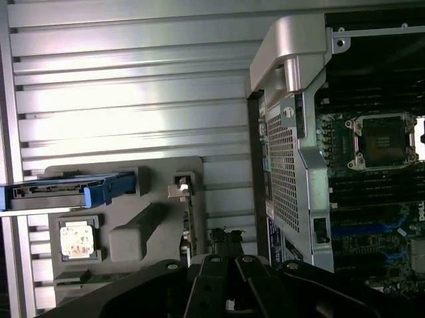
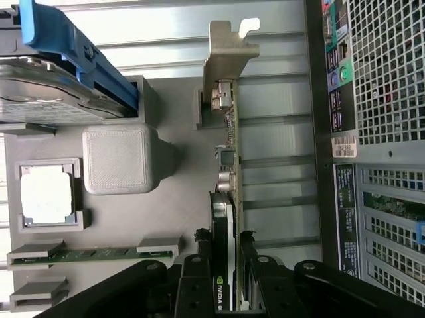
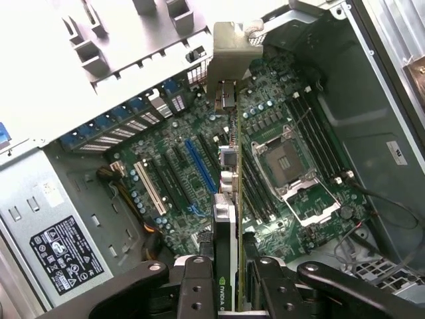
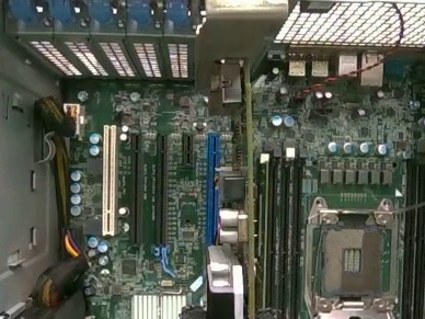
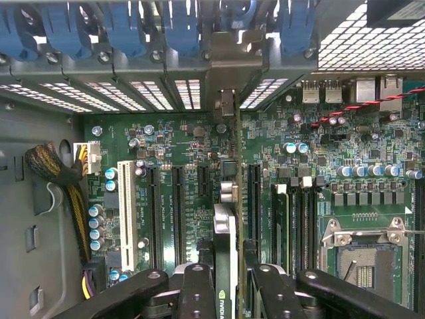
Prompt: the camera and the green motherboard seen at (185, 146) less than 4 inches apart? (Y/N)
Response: N

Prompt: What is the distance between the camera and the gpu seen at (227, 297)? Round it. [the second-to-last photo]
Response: about 5 inches

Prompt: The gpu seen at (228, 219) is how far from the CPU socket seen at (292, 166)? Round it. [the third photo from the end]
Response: about 12 inches

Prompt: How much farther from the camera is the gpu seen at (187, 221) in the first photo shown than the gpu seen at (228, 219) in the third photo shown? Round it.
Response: 6 inches

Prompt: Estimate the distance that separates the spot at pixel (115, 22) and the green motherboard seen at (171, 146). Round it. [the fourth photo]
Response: about 5 inches

